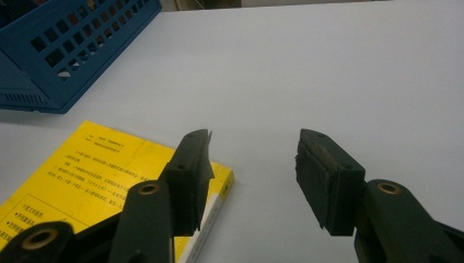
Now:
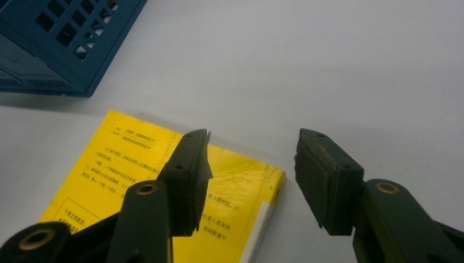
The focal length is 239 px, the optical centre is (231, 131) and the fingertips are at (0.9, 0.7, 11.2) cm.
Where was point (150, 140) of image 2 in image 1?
[120, 145]
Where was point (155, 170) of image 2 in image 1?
[122, 169]
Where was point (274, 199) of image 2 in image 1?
[222, 196]
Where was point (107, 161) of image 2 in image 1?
[76, 162]
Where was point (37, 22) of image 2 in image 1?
[32, 43]
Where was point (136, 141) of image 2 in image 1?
[106, 146]
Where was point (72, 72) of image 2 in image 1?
[53, 89]
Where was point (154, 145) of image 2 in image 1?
[124, 149]
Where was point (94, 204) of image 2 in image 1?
[57, 199]
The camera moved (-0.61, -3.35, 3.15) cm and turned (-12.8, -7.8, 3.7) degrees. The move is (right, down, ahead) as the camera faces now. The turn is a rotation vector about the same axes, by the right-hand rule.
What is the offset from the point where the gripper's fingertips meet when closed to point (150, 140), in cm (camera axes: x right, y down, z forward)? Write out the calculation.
In image 1: (120, 145)
Lens distortion: small
With the camera's turn undone = (120, 145) rotated by (12.8, 7.8, -3.7) degrees = (156, 98)
Parallax in y = 98 - 140 = -42 px
Pixels from centre = 98 - 131 = -33 px
Depth = (focal length * move down - pixels from centre * move ahead) / parallax = (239 * (-3.35) - (-33) * 3.15) / (-42) = (-800.65 - (-103.95)) / (-42) = -696.7 / (-42) = 16.6 cm
Right of the camera = (x - centre x) * depth / focal length = (150 - 231) * 16.6 / 239 = -5.6 cm
Down from the camera = (y - centre y) * depth / focal length = (140 - 131) * 16.6 / 239 = 0.6 cm
From the fingertips = (right, down, depth) - fingertips = (-5.6, 0.6, 16.6) - (0.9, 0.7, 11.2) = (-6.5, -0.1, 5.4) cm
If I closed now, would that point be between the fingertips? no
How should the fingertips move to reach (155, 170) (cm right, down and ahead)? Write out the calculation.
In image 1: (122, 169)
Lens distortion: small
With the camera's turn undone = (122, 169) rotated by (12.8, 7.8, -3.7) degrees = (161, 120)
Parallax in y = 120 - 170 = -50 px
Pixels from centre = 120 - 131 = -11 px
Depth = (focal length * move down - pixels from centre * move ahead) / parallax = (239 * (-3.35) - (-11) * 3.15) / (-50) = (-800.65 - (-34.65)) / (-50) = -766 / (-50) = 15.3 cm
Right of the camera = (x - centre x) * depth / focal length = (155 - 231) * 15.3 / 239 = -4.9 cm
Down from the camera = (y - centre y) * depth / focal length = (170 - 131) * 15.3 / 239 = 2.5 cm
From the fingertips = (right, down, depth) - fingertips = (-4.9, 2.5, 15.3) - (0.9, 0.7, 11.2) = (-5.8, 1.8, 4.1) cm
If I closed now, would that point be between the fingertips? no
